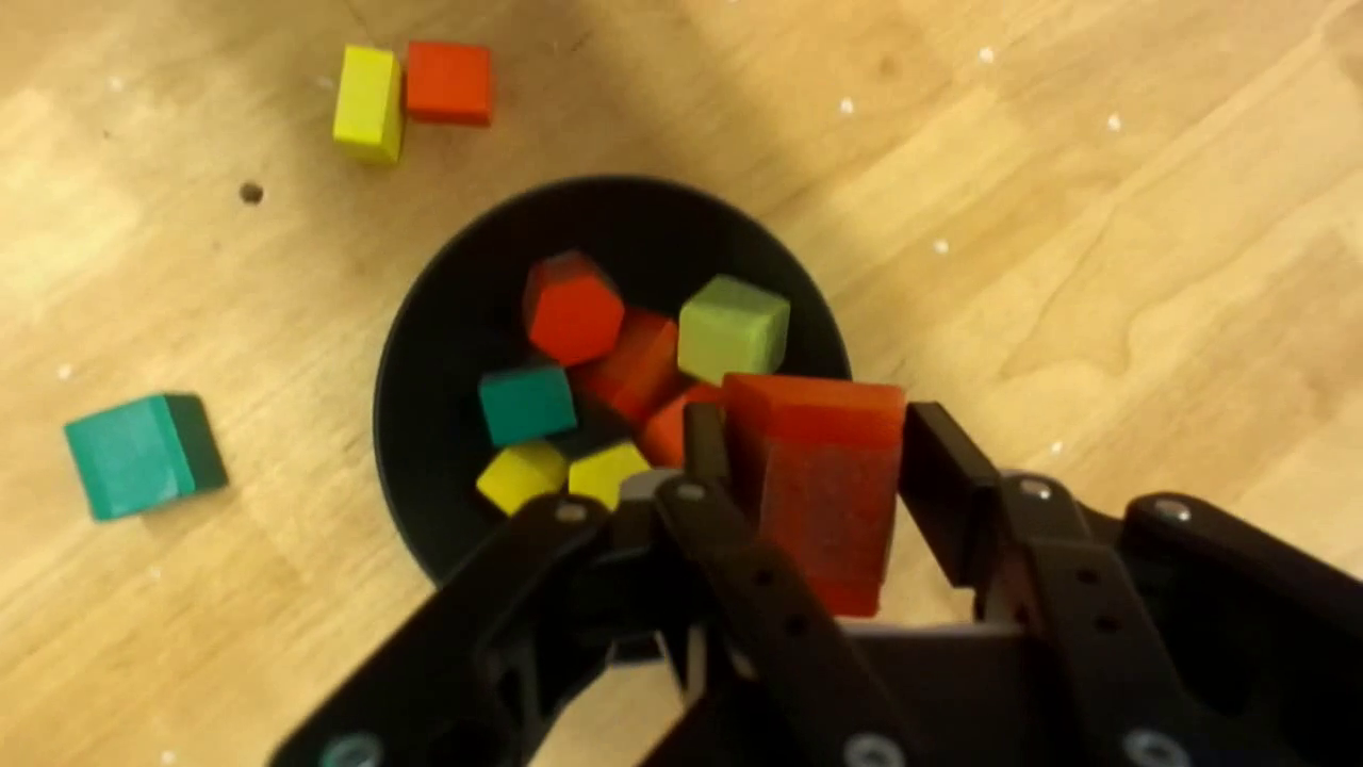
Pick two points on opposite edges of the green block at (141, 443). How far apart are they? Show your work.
Actual size ~ 4.1 cm
Edges: (128, 403), (163, 506)
Apparent size = sqrt((163 - 128)**2 + (506 - 403)**2) = 109 px
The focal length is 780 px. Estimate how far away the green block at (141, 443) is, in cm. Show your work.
Depth = focal length * actual size / apparent size = 780 * 4.1 / 109 = 29.3 cm
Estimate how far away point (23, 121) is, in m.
0.319
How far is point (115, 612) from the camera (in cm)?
31.7
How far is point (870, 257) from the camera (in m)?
0.356
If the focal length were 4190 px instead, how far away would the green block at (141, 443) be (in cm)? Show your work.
Depth = focal length * actual size / apparent size = 4190 * 4.1 / 109 = 157.6 cm
